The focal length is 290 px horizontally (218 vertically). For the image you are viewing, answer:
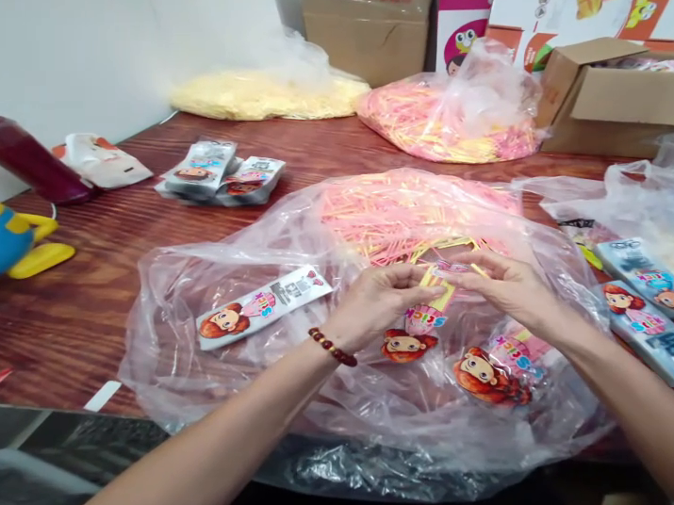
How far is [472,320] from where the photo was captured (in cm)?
38.0

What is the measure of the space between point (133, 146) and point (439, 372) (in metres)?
0.919

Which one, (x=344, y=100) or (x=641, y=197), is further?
(x=344, y=100)

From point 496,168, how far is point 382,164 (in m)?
0.288

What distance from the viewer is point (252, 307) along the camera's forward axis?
44.0cm

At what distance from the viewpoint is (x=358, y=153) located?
71.4 centimetres

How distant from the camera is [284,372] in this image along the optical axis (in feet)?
0.820

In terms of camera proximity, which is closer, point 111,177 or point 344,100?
point 111,177

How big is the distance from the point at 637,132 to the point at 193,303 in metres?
0.966

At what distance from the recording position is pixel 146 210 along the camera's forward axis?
63.5 cm

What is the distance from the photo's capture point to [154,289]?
456 mm

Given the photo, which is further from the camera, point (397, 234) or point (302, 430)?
point (397, 234)

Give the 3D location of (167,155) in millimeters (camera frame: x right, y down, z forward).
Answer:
(-365, -296, 739)

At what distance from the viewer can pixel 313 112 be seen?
2.809 ft

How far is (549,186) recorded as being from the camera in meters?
0.505

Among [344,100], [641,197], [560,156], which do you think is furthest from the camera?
[344,100]

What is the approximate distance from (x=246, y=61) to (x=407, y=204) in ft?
2.580

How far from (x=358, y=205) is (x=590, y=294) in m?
0.396

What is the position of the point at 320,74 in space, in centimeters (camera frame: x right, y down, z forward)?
(-4.6, -68.4, 81.1)

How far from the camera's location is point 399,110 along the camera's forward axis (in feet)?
2.294

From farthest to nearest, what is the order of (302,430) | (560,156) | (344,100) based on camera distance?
(344,100) → (560,156) → (302,430)

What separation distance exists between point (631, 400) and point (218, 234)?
0.583 meters

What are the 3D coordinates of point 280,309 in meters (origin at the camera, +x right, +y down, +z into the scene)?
(-0.066, 0.094, 0.421)
